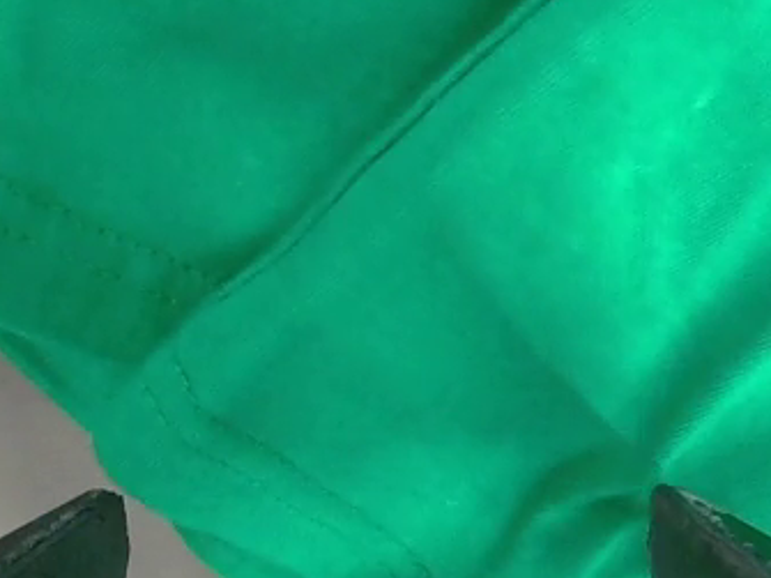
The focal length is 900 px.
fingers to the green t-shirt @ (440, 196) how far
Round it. 5cm, roughly.
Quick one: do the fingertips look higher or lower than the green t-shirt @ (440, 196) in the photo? In the photo, the fingertips appear lower than the green t-shirt @ (440, 196).
